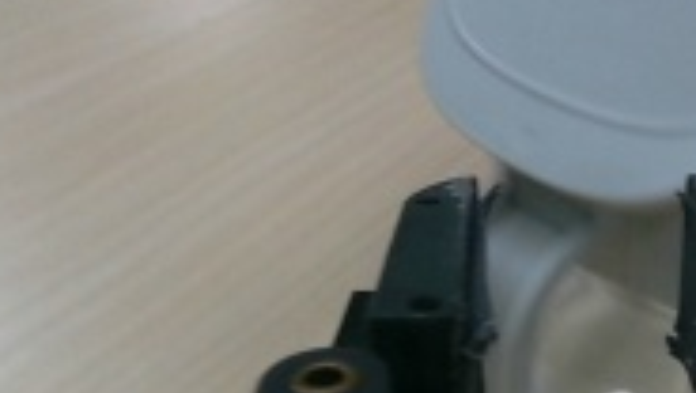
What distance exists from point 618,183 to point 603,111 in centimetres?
1.5

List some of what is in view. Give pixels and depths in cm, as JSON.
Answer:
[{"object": "white hinge strap", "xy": [520, 315], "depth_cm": 13.5}, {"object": "jar", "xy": [626, 372], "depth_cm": 22.1}]

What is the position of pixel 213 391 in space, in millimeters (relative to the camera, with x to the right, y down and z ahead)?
(-36, 54, 242)

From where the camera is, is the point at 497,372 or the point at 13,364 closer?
the point at 497,372

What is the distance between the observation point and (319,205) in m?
0.30

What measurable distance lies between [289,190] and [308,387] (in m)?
0.23

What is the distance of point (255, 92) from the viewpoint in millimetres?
357

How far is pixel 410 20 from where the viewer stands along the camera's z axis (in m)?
0.39

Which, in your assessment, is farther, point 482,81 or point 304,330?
point 304,330

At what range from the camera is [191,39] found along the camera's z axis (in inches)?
15.77

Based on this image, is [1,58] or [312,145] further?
[1,58]

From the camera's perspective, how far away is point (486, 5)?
0.15 meters

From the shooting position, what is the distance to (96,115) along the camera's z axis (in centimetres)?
35.9

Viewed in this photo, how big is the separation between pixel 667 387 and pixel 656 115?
0.381ft

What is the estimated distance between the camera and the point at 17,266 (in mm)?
294

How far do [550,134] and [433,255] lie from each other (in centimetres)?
5.6

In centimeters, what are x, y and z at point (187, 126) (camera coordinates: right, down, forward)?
(-6.1, -2.8, 34.4)

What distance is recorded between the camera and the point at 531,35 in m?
0.14
